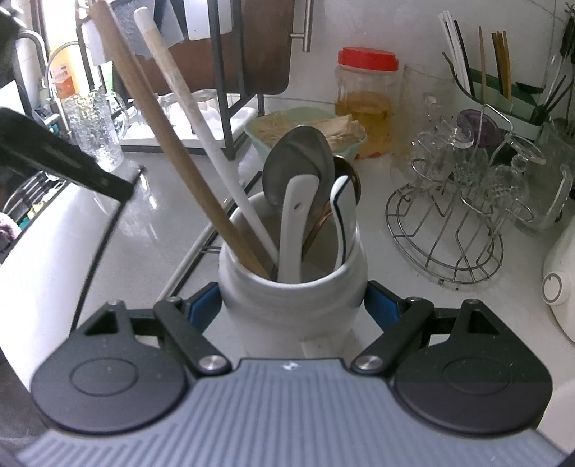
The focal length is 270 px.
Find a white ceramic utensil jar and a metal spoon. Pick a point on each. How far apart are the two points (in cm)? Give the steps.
White ceramic utensil jar: at (306, 320), depth ≈ 10.2 cm
Metal spoon: at (344, 167), depth ≈ 11.1 cm
Offset in the image plane ≈ 6.5 cm
Depth offset = 11.1 - 10.2 = 0.9 cm
Total distance = √(offset in the image plane² + depth offset²) = √(6.5² + 0.9²) = 6.6 cm
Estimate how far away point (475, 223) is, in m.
0.293
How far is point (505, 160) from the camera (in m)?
0.237
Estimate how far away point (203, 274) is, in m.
0.254
